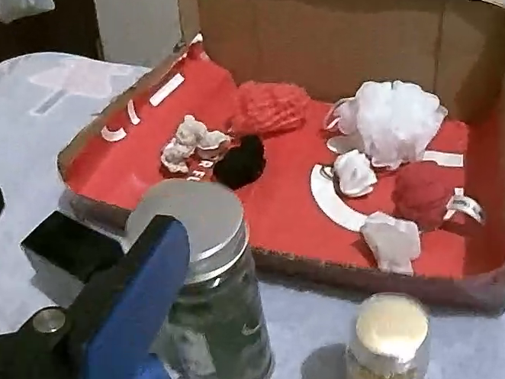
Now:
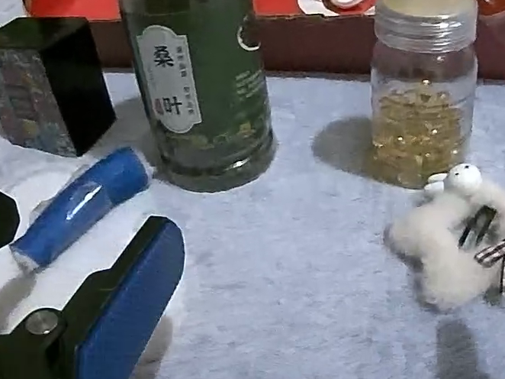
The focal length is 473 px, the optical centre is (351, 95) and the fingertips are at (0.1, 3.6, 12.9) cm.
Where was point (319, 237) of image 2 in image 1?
out of view
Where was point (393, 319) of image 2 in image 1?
out of view
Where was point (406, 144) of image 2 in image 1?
out of view
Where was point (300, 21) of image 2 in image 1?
[303, 259]
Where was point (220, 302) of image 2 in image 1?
out of view
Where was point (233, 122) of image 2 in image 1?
[240, 375]
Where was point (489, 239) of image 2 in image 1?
out of view
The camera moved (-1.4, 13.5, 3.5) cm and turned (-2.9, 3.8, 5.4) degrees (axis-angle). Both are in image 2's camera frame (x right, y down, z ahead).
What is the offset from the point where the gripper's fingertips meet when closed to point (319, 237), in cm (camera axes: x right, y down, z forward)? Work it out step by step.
In image 1: out of view, so can't triangulate
Depth: about 17.6 cm
Right of the camera: about -1.3 cm
Down from the camera: about 5.5 cm
From the fingertips = (right, down, depth) - fingertips = (-1.3, 5.5, 17.6) - (0.1, 3.6, 12.9) = (-1.4, 1.9, 4.7) cm
Between the fingers? no
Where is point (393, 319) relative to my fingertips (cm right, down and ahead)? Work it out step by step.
In image 1: out of view, so can't triangulate
Depth: about 14.3 cm
Right of the camera: about 1.4 cm
Down from the camera: about 7.4 cm
From the fingertips = (right, down, depth) - fingertips = (1.4, 7.4, 14.3) - (0.1, 3.6, 12.9) = (1.3, 3.8, 1.4) cm
Between the fingers? no
